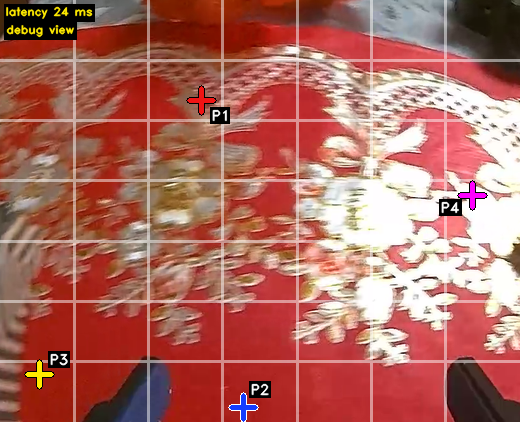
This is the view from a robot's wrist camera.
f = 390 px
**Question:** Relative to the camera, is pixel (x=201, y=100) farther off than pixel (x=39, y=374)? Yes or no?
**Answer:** yes

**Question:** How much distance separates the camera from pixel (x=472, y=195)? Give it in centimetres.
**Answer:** I'd say 22.2 centimetres.

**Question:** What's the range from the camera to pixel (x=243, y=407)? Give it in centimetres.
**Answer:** About 17.0 centimetres.

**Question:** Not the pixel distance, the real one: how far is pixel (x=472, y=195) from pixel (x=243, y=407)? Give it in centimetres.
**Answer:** I get 18.7 centimetres.

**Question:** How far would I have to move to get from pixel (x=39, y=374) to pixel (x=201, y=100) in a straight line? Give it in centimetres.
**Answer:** Roughly 20.2 centimetres in a straight line.

